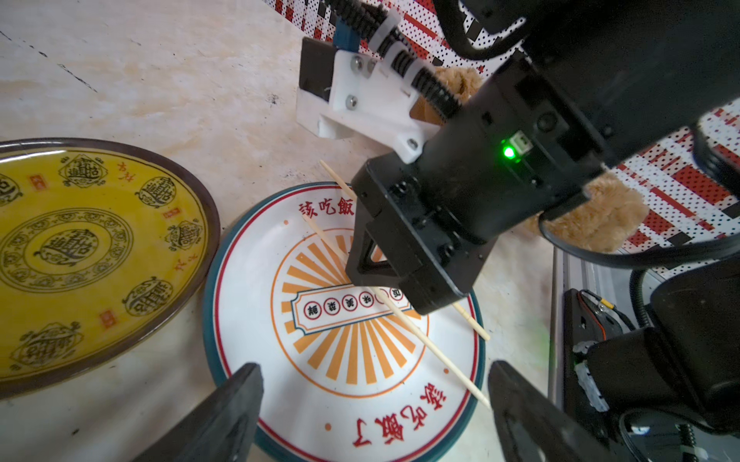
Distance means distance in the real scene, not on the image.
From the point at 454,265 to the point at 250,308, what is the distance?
0.127 meters

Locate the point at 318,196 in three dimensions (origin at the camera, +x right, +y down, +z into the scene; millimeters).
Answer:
(-48, -26, 228)

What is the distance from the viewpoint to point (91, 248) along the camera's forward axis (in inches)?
6.11

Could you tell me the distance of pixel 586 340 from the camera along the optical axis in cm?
26.2

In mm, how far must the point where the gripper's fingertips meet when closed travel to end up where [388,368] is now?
92

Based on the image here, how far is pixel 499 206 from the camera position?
11.0cm

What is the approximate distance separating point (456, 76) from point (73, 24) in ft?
1.272

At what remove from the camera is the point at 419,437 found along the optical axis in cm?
15.1

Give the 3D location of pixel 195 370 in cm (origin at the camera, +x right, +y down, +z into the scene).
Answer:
(-9.9, 7.4, 14.4)

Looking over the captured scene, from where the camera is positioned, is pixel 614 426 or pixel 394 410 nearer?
pixel 394 410

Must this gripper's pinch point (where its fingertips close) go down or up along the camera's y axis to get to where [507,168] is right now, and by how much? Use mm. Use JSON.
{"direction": "up", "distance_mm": 72}

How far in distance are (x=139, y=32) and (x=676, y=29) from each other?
440 mm

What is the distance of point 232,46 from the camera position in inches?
13.81

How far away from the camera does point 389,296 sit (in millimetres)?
213

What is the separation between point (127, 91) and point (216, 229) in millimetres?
177

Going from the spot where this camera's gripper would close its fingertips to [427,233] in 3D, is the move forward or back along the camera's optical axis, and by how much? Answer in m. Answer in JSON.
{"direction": "forward", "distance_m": 0.018}

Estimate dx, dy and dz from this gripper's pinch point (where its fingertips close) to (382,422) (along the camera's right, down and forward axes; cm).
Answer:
(0.5, 5.7, 5.9)

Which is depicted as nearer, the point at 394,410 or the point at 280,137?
the point at 394,410

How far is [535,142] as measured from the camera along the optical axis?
0.093m

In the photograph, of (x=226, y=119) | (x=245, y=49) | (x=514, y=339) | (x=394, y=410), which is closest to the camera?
(x=394, y=410)

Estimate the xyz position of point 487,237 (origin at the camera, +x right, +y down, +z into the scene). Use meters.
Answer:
(0.053, 0.004, 0.123)

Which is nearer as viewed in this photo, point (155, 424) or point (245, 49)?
point (155, 424)

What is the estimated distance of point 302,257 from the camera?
20.2 cm

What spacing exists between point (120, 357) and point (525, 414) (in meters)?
0.186

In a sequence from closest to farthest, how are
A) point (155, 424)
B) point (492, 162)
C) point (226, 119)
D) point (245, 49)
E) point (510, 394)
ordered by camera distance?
point (510, 394) < point (492, 162) < point (155, 424) < point (226, 119) < point (245, 49)

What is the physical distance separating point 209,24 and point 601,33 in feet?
1.507

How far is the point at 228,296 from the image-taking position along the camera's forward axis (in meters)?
0.156
